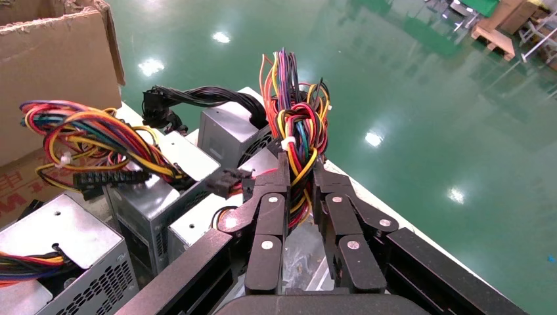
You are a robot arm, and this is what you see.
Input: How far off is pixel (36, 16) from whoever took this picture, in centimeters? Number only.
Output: 34.3
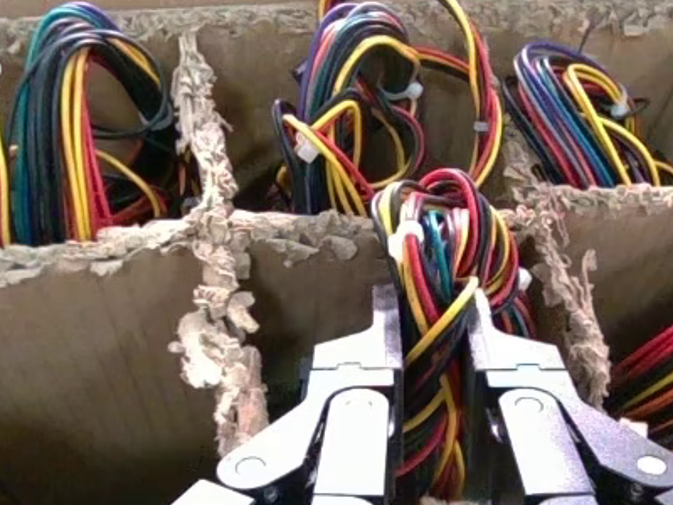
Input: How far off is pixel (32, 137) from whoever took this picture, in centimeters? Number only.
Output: 19.6
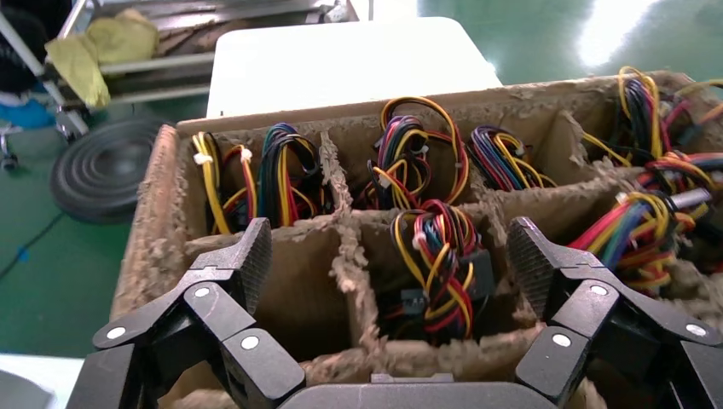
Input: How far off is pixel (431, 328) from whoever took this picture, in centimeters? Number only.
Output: 18.4
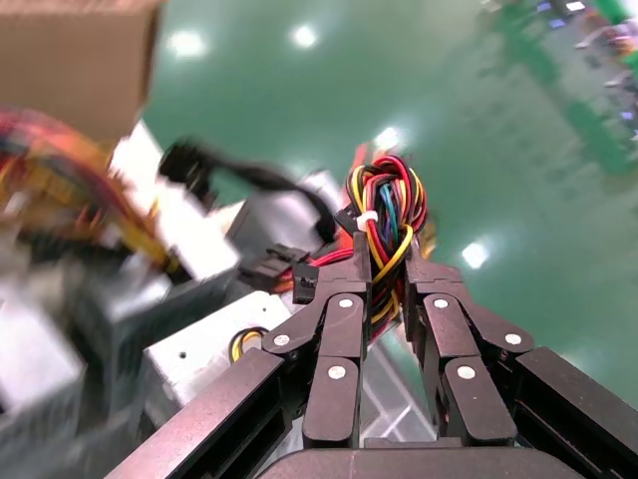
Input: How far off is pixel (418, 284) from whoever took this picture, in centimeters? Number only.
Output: 12.3
